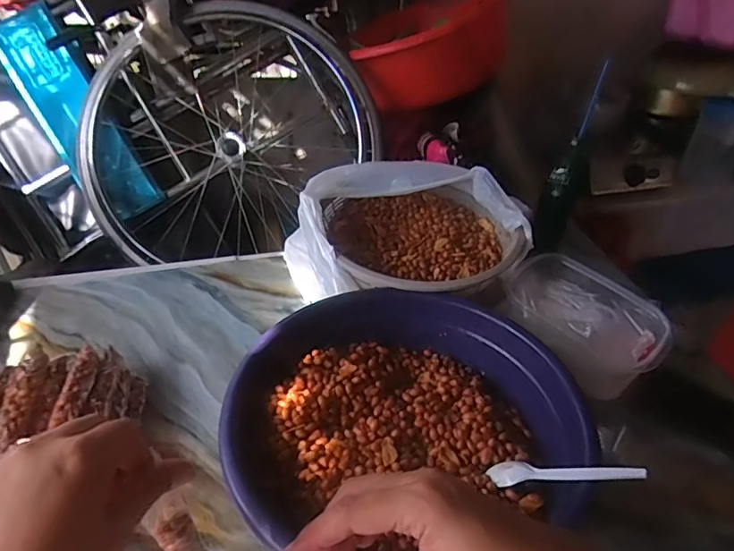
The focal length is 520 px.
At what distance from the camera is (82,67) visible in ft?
3.341

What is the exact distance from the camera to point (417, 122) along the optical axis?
1.023 m

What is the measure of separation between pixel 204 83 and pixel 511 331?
0.810 meters

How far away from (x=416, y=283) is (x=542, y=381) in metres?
0.183

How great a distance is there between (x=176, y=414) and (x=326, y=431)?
0.200 metres

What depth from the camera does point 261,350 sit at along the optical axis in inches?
21.22

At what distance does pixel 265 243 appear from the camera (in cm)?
100.7

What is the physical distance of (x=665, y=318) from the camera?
64.6cm

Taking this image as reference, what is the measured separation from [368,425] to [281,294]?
0.967 ft

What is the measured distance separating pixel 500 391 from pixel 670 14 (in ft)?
4.425

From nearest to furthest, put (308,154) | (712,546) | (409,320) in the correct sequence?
(712,546) < (409,320) < (308,154)

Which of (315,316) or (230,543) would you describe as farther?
(315,316)

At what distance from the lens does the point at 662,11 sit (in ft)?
4.633

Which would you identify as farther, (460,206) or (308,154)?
(308,154)

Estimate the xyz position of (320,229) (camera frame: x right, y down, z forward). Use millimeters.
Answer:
(-58, -58, 656)

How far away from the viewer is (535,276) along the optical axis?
751mm

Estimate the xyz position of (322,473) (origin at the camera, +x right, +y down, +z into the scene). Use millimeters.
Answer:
(-40, 180, 470)

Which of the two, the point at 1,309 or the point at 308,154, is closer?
the point at 1,309

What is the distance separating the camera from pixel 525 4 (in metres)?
1.574

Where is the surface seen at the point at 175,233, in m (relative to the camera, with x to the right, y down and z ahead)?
(-0.360, -0.080, 0.982)

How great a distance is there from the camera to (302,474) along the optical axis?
469 mm

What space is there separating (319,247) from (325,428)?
231mm

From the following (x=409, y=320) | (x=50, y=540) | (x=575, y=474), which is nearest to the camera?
(x=50, y=540)
